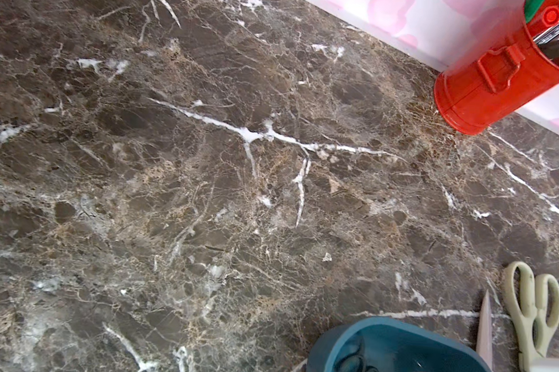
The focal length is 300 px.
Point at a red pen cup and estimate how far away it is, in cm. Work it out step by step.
Position in the image: (504, 71)
Edge pixels: (487, 31), (529, 100)
Size in the image = √((529 − 487)² + (100 − 31)²) = 81 px
Physical size ≈ 8.5 cm
Depth = focal length × physical size ÷ size in the image = 300 × 8.5 ÷ 81 = 31.5 cm
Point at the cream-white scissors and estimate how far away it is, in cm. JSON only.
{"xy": [534, 317], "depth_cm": 34.1}
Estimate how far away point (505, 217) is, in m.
0.38
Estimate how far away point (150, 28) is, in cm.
30.7
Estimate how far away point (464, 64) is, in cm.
35.6
